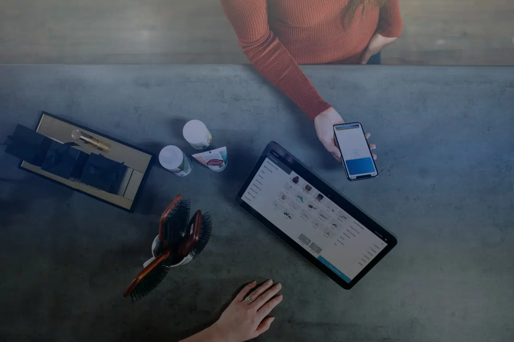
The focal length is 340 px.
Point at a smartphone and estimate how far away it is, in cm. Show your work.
Position in the image: (354, 151)
Endpoints: (343, 123), (365, 178)
Size in the image = sqrt((365 - 343)**2 + (178 - 123)**2) = 59 px
True size ~ 14.4 cm
Depth = focal length * true size / size in the image = 340 * 14.4 / 59 = 83.0 cm
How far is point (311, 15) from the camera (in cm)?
92.3
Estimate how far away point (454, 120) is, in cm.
89.9
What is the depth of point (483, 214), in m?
0.87
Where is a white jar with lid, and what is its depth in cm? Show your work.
Position in the image: (175, 160)
Endpoints: (161, 149), (189, 172)
Size in the image = sqrt((189 - 161)**2 + (172 - 149)**2) = 36 px
True size ~ 8.5 cm
Depth = focal length * true size / size in the image = 340 * 8.5 / 36 = 80.3 cm
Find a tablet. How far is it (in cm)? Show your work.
Position in the image: (313, 217)
Endpoints: (253, 169), (374, 265)
Size in the image = sqrt((374 - 253)**2 + (265 - 169)**2) = 154 px
True size ~ 36.3 cm
Depth = focal length * true size / size in the image = 340 * 36.3 / 154 = 80.1 cm
